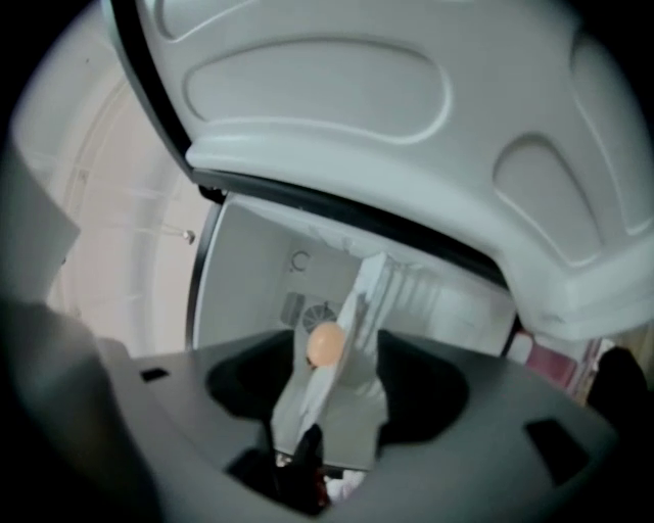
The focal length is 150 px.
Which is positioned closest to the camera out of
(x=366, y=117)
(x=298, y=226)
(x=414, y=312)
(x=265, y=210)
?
(x=366, y=117)

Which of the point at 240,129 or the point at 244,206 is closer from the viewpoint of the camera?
the point at 240,129

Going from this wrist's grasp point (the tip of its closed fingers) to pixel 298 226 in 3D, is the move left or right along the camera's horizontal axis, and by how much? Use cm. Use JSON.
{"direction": "left", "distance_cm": 3.4}

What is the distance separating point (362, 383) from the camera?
34.9 cm

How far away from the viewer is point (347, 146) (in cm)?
6.9

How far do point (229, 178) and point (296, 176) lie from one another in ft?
0.217

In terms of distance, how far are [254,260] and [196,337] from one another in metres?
0.159

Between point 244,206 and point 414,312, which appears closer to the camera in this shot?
point 244,206

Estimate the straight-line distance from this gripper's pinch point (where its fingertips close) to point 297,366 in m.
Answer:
0.354

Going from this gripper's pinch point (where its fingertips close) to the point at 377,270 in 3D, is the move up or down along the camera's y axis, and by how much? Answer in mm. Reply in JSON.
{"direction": "up", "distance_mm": 39}

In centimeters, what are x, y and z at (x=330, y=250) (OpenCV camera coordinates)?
(0.1, -1.8, 35.5)

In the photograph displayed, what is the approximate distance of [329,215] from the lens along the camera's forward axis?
4.21 inches

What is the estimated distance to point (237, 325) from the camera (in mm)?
272

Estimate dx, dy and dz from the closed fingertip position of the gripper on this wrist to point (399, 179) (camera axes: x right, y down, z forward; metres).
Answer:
(0.044, -0.096, -0.034)

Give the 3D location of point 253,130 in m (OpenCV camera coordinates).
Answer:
(-0.046, -0.078, 0.071)

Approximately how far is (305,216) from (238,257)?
5.51 inches

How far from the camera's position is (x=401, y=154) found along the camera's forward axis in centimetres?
6.4

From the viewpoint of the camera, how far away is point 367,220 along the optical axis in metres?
0.100

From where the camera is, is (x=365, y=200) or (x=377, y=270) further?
(x=377, y=270)

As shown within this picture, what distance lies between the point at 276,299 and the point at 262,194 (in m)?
0.309

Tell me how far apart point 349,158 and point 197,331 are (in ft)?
0.894

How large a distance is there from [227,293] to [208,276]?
0.188ft

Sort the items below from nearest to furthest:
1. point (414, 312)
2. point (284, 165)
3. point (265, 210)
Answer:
point (284, 165), point (265, 210), point (414, 312)

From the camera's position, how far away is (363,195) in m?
0.083

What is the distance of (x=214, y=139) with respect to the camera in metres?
0.078

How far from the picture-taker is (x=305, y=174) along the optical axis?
0.081 meters

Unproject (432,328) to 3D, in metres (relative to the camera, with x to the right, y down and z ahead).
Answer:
(0.217, 0.148, 0.272)
